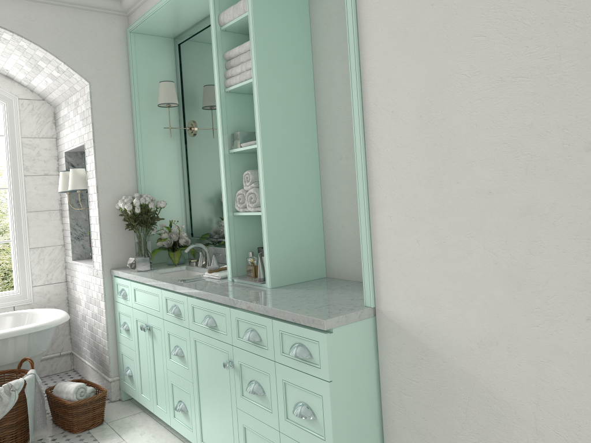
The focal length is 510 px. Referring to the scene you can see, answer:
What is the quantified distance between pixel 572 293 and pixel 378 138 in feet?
3.31

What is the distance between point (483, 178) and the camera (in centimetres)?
191

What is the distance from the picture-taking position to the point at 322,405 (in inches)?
89.1

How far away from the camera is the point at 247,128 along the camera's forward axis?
348 cm

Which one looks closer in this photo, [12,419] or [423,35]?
[423,35]

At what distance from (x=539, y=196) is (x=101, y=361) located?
13.3ft

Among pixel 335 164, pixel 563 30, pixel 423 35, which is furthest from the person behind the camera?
pixel 335 164

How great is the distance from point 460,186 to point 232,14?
6.46 feet

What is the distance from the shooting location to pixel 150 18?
166 inches

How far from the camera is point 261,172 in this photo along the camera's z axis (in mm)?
3026

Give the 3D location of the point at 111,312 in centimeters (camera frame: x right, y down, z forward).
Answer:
(-159, 98, 442)

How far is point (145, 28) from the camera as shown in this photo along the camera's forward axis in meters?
4.46

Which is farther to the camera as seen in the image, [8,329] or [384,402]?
[8,329]

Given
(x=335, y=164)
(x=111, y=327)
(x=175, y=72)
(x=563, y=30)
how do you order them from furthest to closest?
(x=175, y=72)
(x=111, y=327)
(x=335, y=164)
(x=563, y=30)

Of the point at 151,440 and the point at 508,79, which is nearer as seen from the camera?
the point at 508,79

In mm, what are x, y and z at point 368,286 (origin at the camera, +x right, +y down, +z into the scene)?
(341, 407, 2389)

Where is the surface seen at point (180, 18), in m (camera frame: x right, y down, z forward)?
(-0.96, -1.52, 4.28)

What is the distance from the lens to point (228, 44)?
342cm

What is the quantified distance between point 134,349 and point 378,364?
2.40m

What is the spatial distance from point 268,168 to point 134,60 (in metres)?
2.23

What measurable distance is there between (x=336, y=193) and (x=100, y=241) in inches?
90.7

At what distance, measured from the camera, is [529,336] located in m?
1.81

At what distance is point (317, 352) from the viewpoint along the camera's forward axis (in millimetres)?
2279
